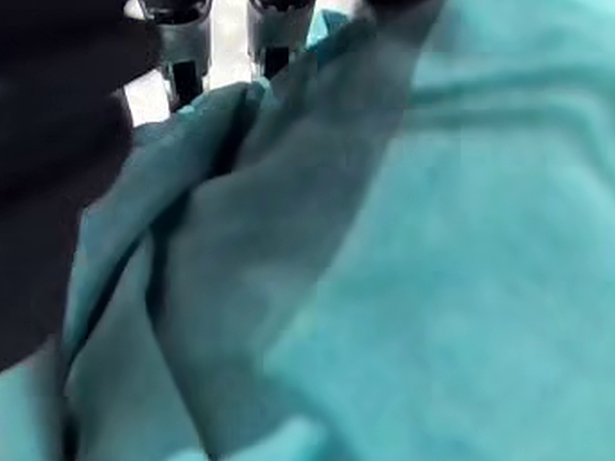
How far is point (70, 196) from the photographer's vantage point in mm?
59

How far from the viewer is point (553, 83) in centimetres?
10.7

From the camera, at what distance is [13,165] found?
5.4 centimetres

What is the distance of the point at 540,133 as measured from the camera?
0.105m

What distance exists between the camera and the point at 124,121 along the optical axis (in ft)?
0.218

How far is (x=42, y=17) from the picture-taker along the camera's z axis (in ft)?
0.163

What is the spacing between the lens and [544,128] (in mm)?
106

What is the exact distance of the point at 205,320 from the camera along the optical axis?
0.085 metres

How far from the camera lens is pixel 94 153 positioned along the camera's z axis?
2.42 inches
